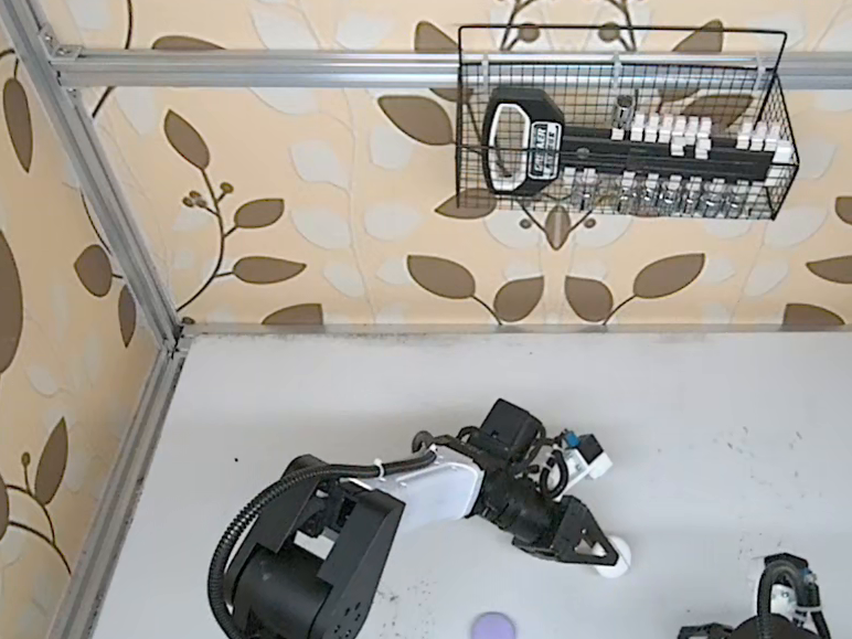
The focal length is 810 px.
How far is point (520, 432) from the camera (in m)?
0.866
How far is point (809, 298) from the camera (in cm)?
121.8
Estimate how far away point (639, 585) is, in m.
0.969
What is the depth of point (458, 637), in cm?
91.9
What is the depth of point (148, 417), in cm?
118.8
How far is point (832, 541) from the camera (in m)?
1.001
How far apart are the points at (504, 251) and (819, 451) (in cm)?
51.3
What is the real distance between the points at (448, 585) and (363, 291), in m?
0.480
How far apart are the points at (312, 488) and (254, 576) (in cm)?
7.4
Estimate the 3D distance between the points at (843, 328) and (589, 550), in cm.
60.4
